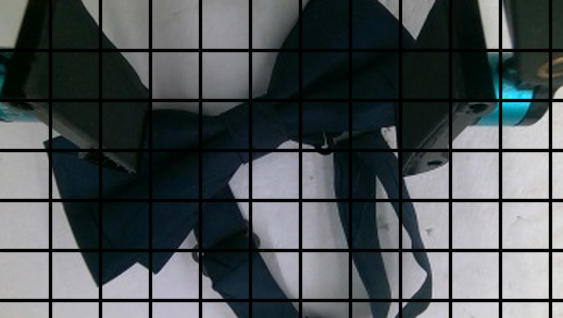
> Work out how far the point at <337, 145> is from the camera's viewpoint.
12.8 centimetres
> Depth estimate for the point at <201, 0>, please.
12.7 centimetres
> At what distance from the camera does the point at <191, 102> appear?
13.0 centimetres
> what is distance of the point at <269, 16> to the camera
12.9 centimetres
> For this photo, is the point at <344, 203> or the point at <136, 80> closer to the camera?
the point at <136, 80>
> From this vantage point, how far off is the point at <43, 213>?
13.0 centimetres
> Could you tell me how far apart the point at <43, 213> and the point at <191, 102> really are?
6.3 centimetres
